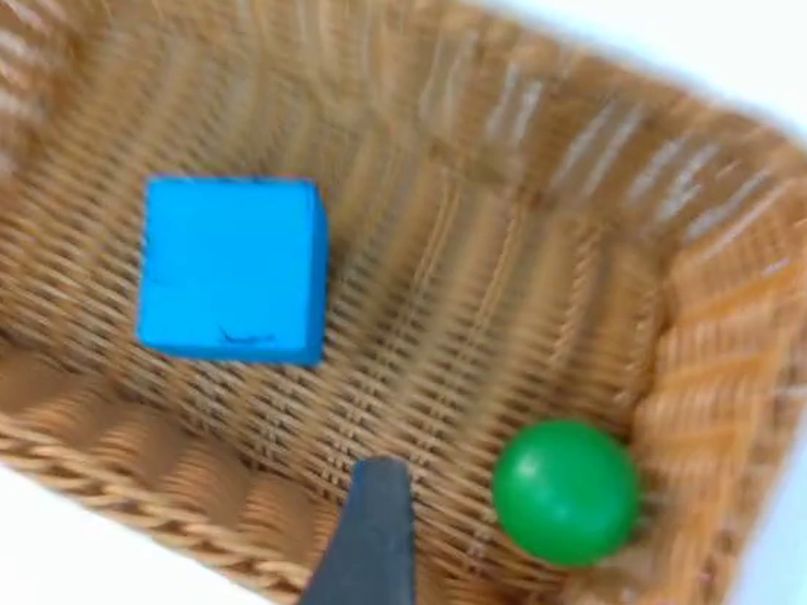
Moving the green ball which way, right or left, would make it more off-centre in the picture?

right

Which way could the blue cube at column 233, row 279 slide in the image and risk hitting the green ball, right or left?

right

